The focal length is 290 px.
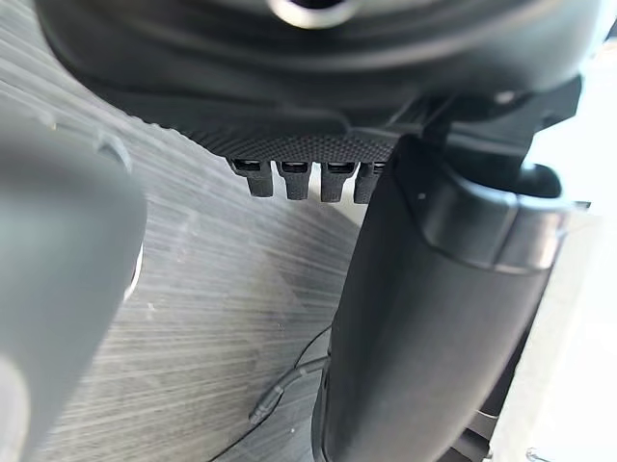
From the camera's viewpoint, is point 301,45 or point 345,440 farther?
point 345,440

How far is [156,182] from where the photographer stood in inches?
23.60

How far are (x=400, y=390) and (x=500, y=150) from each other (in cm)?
4.7

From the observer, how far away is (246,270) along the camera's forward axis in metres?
0.850

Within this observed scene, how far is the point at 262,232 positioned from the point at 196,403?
0.539m

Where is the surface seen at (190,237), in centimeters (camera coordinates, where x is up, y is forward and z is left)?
(2.3, 68.9, 31.9)

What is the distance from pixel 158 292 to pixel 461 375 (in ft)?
2.427

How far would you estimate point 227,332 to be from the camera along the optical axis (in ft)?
2.811

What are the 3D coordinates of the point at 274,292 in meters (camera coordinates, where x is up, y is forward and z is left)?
(-0.155, 0.973, 0.164)

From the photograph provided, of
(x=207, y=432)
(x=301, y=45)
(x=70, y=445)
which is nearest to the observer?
(x=301, y=45)

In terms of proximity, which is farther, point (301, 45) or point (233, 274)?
point (233, 274)

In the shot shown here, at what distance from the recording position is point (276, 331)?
104.1 cm

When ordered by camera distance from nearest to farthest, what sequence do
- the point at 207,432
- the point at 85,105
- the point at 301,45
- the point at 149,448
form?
the point at 301,45
the point at 85,105
the point at 149,448
the point at 207,432

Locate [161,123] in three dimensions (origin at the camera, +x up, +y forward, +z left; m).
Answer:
(0.026, 0.060, 0.034)

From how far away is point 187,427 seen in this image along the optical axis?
0.833 meters

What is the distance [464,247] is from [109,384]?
82.9cm

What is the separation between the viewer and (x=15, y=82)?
1.346ft

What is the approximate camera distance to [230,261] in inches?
31.45

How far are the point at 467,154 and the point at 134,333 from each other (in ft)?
2.561

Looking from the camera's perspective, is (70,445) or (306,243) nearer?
(70,445)

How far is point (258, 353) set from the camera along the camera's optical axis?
0.996 m

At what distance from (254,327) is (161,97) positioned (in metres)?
0.962

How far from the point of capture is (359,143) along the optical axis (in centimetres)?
7.3
